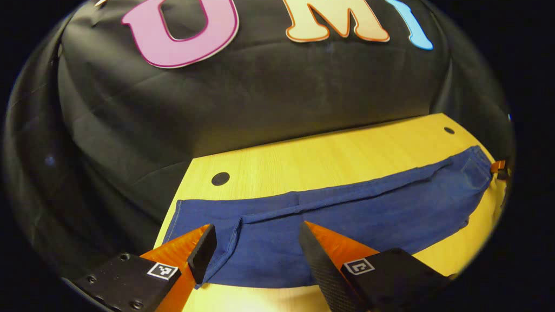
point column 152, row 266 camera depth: 0.052m.
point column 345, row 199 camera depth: 0.270m.
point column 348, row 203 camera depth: 0.269m.
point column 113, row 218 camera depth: 0.373m.
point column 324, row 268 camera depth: 0.083m.
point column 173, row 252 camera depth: 0.078m.
